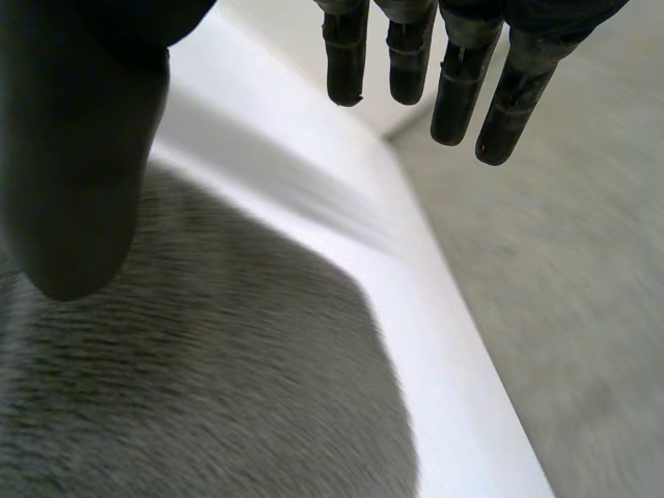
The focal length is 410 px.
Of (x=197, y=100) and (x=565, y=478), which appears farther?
(x=565, y=478)

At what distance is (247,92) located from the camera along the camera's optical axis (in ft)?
1.525

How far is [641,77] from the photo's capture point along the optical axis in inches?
23.40

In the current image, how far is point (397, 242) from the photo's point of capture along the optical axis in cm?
58.6

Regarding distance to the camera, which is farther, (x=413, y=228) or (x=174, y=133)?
(x=413, y=228)

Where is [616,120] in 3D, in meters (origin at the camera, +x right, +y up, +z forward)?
(0.426, 0.184, 0.597)

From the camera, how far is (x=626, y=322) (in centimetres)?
52.1

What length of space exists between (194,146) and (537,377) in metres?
0.537

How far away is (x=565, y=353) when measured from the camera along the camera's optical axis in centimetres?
55.5

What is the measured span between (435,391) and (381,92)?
0.558 m

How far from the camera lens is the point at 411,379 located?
40.5 cm

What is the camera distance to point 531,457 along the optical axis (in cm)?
52.9

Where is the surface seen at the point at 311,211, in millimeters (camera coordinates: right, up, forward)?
(-18, 36, 435)

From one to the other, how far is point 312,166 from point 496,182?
14.23 inches

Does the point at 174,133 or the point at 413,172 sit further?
the point at 413,172

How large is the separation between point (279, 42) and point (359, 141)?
7.92 inches

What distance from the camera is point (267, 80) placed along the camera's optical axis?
0.534m
